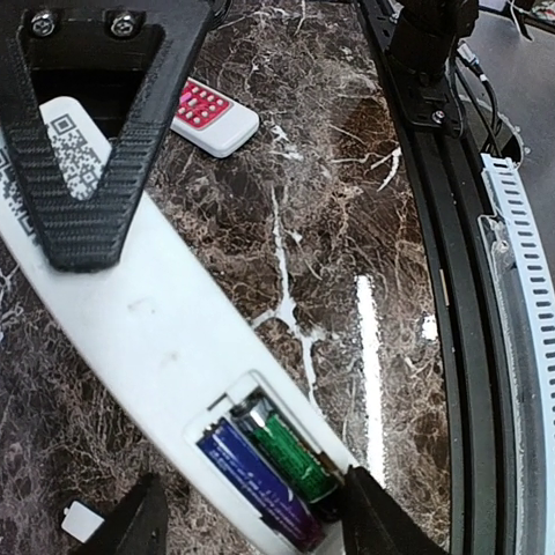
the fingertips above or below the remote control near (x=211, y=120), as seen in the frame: below
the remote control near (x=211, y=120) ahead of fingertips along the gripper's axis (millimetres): 279
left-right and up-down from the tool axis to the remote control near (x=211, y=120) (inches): 1.3 to the left, 3.2 up
